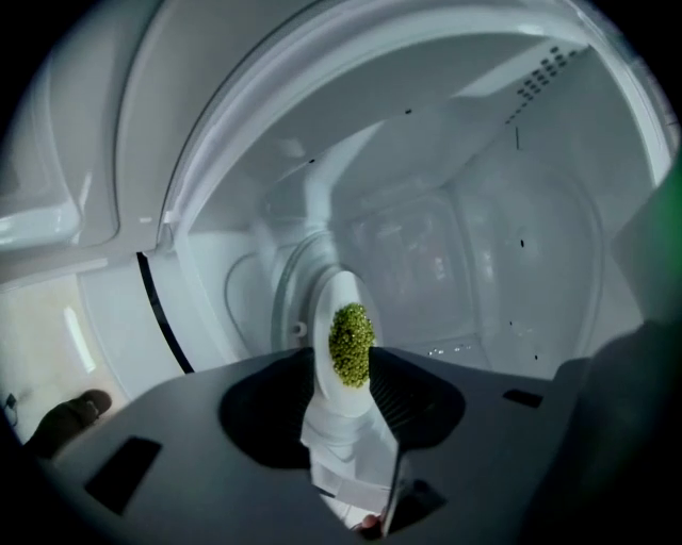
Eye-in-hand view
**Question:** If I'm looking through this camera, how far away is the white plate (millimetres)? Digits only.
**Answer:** 122

